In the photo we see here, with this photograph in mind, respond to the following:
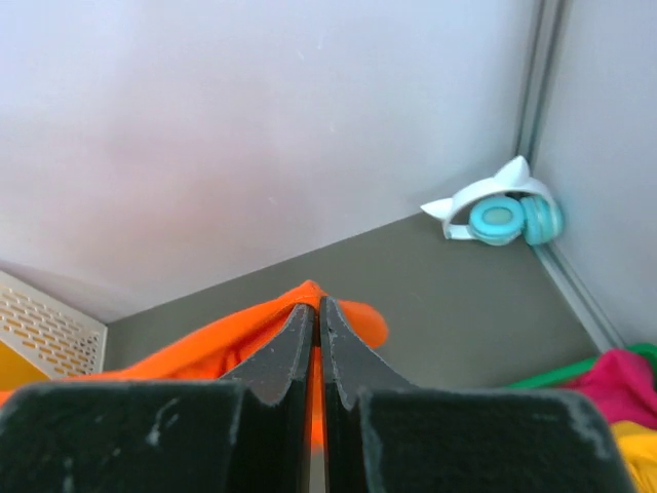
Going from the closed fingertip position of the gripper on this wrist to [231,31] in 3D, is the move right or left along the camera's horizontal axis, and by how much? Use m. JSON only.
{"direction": "left", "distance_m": 0.102}

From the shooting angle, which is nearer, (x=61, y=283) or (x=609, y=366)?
(x=609, y=366)

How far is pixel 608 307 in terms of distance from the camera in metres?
0.615

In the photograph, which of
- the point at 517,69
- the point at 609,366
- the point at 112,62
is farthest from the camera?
the point at 517,69

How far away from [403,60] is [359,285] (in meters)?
0.375

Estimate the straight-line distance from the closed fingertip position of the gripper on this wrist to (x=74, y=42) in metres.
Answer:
0.434

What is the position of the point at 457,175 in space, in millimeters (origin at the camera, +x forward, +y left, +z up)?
(713, -229, 133)

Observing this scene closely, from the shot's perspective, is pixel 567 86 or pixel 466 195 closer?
pixel 567 86

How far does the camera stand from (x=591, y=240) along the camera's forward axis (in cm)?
60.0

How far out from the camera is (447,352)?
0.624 m

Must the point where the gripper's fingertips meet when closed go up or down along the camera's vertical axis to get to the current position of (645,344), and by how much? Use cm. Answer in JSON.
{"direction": "down", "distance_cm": 10.2}

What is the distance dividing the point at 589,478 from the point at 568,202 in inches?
27.79

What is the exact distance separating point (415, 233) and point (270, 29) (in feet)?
1.441

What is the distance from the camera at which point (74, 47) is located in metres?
0.412

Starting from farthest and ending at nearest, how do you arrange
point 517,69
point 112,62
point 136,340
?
point 136,340
point 517,69
point 112,62

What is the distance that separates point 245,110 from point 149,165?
15.7 cm

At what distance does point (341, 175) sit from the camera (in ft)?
2.135

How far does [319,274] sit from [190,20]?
0.466m

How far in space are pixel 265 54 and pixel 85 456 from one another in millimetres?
503

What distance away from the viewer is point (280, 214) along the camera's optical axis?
68.8cm

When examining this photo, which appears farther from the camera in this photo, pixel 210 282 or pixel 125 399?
pixel 210 282

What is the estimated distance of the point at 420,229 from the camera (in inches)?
29.76

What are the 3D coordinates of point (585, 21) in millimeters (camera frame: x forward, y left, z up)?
(464, -300, 267)

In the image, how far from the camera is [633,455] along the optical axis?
42.0 cm

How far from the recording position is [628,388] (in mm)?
478

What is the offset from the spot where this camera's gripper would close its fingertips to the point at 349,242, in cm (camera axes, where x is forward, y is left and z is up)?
(63.1, -4.5, 3.4)

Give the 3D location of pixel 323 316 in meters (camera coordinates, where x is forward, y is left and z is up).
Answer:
(0.121, 0.001, -0.020)
